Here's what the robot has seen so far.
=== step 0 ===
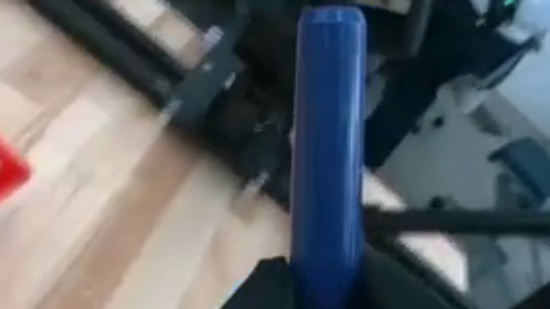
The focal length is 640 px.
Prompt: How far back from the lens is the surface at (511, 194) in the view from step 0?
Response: 241.5 centimetres.

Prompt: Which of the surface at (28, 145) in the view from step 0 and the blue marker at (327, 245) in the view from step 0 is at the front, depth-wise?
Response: The blue marker at (327, 245) in the view from step 0.

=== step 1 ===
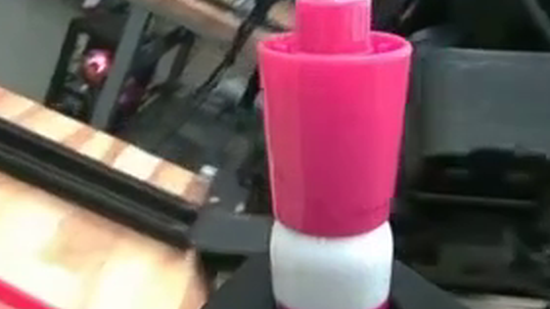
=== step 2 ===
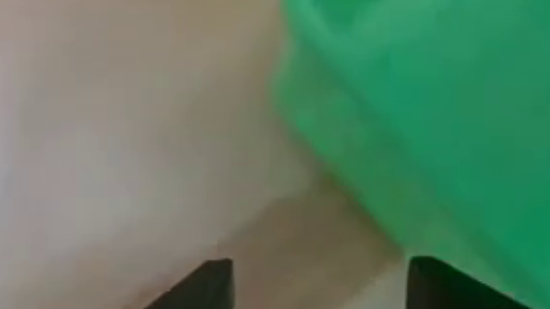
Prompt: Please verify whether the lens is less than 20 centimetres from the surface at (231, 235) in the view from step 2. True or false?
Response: True.

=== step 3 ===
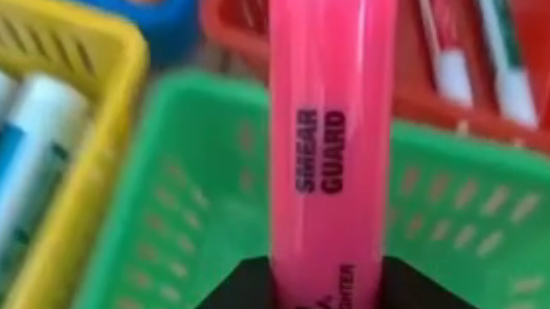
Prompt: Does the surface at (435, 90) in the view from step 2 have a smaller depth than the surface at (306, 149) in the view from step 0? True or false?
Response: False.

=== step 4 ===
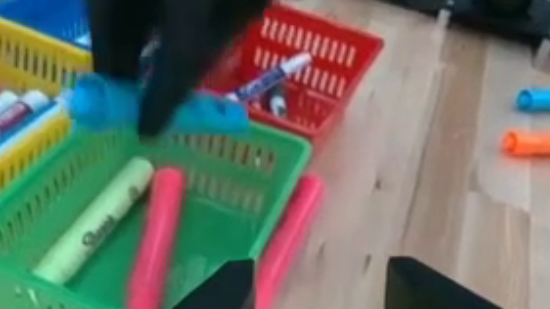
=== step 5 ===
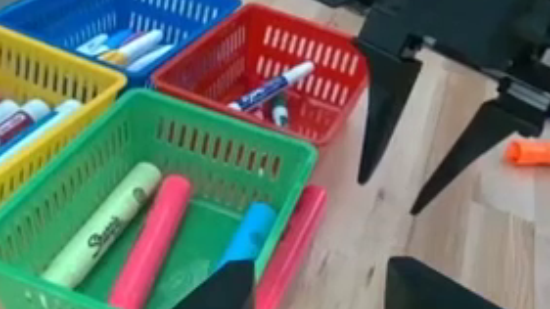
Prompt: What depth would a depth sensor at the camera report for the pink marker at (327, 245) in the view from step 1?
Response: 8.0 centimetres.

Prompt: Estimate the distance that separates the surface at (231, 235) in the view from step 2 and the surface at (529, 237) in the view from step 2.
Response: 7.5 centimetres.

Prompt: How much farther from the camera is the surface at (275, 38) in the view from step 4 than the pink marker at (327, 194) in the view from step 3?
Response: 40.8 centimetres.

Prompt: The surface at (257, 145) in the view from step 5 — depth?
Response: 34.9 centimetres.

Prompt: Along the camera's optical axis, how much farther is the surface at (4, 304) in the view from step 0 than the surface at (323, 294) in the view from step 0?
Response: 27.9 centimetres.

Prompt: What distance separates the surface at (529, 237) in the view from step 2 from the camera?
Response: 15.5 centimetres.

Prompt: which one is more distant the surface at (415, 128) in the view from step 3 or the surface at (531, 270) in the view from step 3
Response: The surface at (531, 270) in the view from step 3.

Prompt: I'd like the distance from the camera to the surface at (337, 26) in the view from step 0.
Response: 9.4 centimetres.

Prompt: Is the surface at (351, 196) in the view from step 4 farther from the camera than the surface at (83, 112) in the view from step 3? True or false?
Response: True.

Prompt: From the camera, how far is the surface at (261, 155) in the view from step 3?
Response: 16.8 centimetres.

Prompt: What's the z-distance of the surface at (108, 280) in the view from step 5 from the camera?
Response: 31.7 centimetres.

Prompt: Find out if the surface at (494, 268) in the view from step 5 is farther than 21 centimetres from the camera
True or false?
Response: True.

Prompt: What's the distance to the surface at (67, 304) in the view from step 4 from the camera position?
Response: 24.7 centimetres.

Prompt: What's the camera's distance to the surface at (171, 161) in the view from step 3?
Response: 15.5 centimetres.

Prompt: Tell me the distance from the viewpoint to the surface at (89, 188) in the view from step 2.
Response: 12.7 centimetres.

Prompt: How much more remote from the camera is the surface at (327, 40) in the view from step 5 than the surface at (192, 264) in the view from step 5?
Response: 13.9 centimetres.

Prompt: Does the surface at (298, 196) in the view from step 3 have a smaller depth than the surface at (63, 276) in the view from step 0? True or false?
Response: True.

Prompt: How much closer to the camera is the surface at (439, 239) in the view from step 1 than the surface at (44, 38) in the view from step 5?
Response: 24.8 centimetres.

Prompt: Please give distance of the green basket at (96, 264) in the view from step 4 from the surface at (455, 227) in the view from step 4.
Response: 22.1 centimetres.

